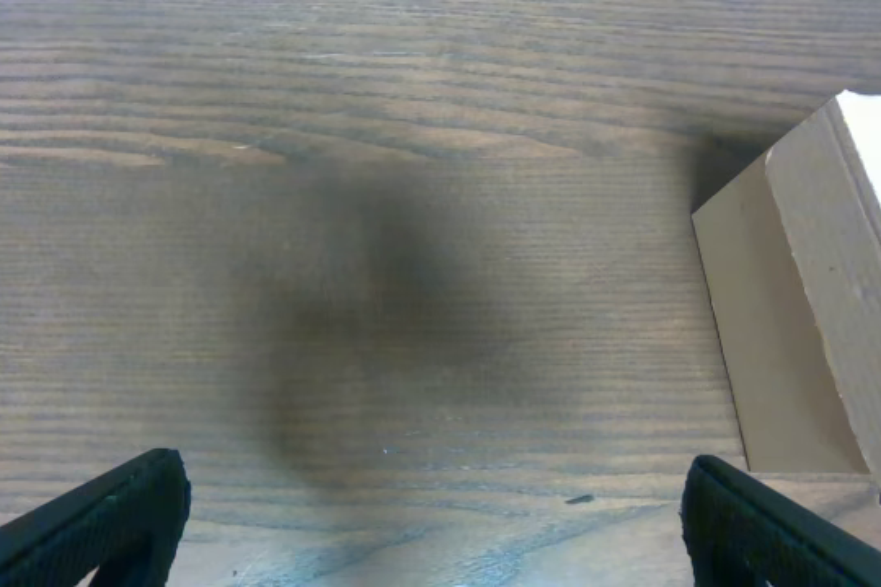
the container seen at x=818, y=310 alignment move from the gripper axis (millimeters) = right: 149 and down: 22
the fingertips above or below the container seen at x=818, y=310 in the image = below
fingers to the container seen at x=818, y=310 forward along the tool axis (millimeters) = 108
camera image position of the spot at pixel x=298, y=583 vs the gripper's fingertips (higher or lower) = lower
